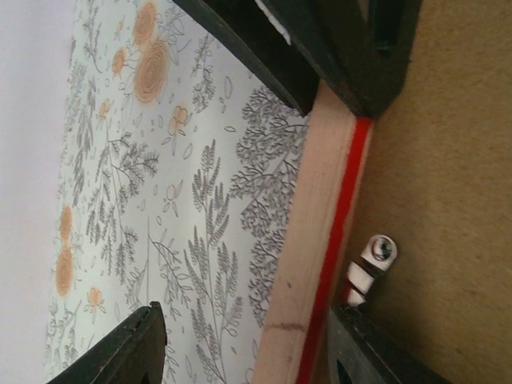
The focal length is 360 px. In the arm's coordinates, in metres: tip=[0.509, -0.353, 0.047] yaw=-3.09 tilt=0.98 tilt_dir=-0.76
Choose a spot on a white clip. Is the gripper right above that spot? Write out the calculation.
White clip: at (373, 259)
Spot straight below the gripper: (276, 321)
Offset right in the picture ~ 0.026 m
Offset up in the picture ~ 0.017 m
Picture right, in the arm's axes = (cos(yaw), sin(yaw)) = (cos(-3.09), sin(-3.09)) = (-0.999, -0.052)
Picture up, in the arm's axes = (-sin(yaw), cos(yaw)) = (0.052, -0.999)
Move = offset right * picture right + offset up * picture up = 0.026 * (-0.999, -0.052) + 0.017 * (0.052, -0.999) = (-0.025, -0.018) m
New position = tip + move = (0.509, -0.353) + (-0.025, -0.018) = (0.484, -0.371) m
Length of the move = sqrt((-0.025)**2 + (-0.018)**2) = 0.031 m
Lined up (within 0.02 m)? 0.031 >= 0.02, so no
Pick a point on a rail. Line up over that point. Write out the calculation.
Rail: at (308, 239)
Spot straight below the gripper: (276, 321)
Offset right in the picture ~ 0.012 m
Offset up in the picture ~ 0.022 m
Picture right, in the arm's axes = (cos(yaw), sin(yaw)) = (cos(-3.09), sin(-3.09)) = (-0.999, -0.052)
Picture up, in the arm's axes = (-sin(yaw), cos(yaw)) = (0.052, -0.999)
Move = offset right * picture right + offset up * picture up = 0.012 * (-0.999, -0.052) + 0.022 * (0.052, -0.999) = (-0.011, -0.023) m
New position = tip + move = (0.509, -0.353) + (-0.011, -0.023) = (0.498, -0.376) m
Length of the move = sqrt((-0.011)**2 + (-0.023)**2) = 0.025 m
Already lined up (within 0.02 m)? 0.025 >= 0.02, so no
